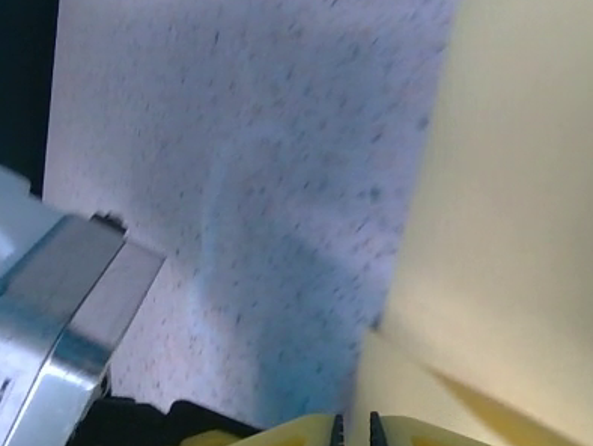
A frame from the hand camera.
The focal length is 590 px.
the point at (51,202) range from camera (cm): 58.9
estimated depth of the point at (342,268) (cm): 18.2
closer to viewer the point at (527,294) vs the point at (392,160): point at (527,294)
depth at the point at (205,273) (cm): 27.0
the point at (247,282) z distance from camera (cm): 23.5
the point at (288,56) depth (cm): 21.4
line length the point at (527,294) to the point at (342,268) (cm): 6.8
